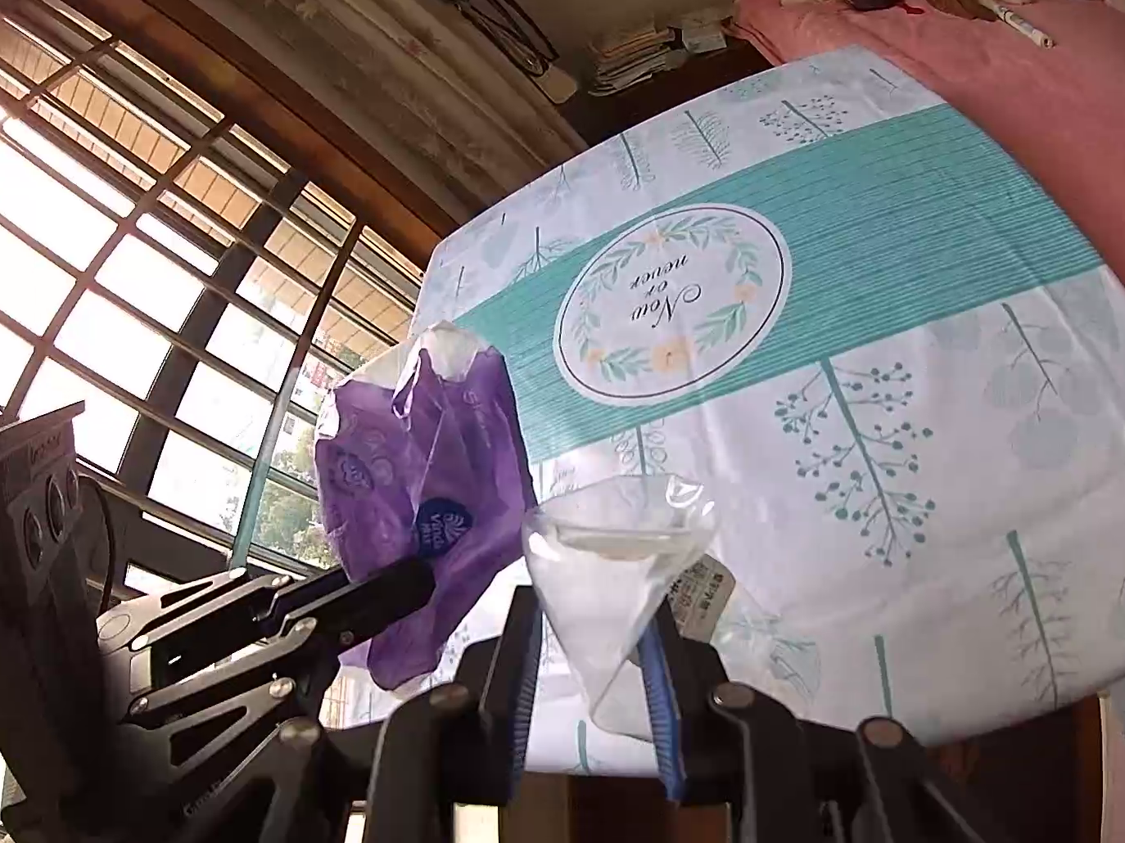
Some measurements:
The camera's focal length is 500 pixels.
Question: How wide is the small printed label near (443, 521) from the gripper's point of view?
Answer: About 2 centimetres.

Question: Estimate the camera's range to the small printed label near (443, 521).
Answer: The depth is 16 centimetres.

